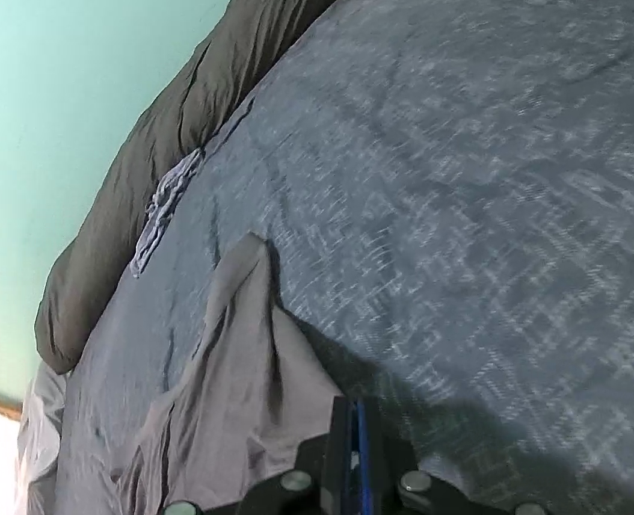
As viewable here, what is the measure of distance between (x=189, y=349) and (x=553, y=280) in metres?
0.332

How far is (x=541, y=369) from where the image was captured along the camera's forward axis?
0.364 ft

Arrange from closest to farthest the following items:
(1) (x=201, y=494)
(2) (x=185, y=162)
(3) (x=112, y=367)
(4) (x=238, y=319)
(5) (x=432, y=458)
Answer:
(5) (x=432, y=458) → (1) (x=201, y=494) → (4) (x=238, y=319) → (3) (x=112, y=367) → (2) (x=185, y=162)

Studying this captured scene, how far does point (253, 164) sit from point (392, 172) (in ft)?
0.955

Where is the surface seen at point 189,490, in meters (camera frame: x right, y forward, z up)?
(-0.107, 0.240, -0.179)

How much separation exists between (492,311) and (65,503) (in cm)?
107.5

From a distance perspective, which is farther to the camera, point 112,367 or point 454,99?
point 112,367

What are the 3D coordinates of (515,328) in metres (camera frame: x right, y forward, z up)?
(0.077, 0.128, -0.026)

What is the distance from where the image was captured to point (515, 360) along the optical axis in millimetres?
122

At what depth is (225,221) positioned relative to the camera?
17.93 inches

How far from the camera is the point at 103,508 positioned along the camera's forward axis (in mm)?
389

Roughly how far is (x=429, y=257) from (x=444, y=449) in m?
0.095

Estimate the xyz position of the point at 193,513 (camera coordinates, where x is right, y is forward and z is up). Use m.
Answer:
(-0.027, 0.060, -0.051)

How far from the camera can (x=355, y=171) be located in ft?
0.916

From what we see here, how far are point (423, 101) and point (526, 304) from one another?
190mm

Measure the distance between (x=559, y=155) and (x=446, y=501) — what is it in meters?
0.161

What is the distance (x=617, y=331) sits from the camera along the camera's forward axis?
9.2cm

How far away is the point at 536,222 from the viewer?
0.142m

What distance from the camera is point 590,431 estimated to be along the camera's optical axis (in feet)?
0.273

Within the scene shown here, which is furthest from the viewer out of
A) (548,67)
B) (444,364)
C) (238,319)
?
(238,319)

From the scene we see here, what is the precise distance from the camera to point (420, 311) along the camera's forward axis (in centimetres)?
17.5

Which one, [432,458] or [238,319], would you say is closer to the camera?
[432,458]

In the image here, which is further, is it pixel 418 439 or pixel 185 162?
pixel 185 162
